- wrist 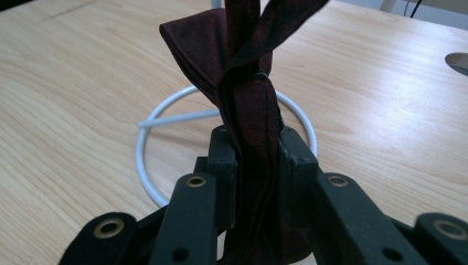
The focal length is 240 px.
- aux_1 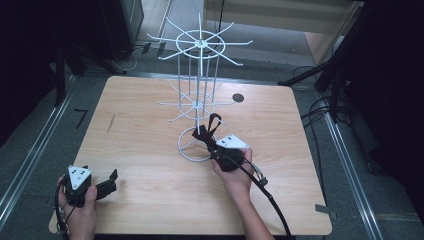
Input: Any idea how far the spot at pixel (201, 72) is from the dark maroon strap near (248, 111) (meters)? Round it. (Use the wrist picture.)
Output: 0.03 meters.
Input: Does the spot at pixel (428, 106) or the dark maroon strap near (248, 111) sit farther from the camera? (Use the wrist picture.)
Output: The spot at pixel (428, 106).
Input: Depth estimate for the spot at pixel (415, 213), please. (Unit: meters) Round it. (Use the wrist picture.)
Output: 0.15 meters.
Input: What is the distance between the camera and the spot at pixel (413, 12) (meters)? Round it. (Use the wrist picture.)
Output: 1.10 meters.
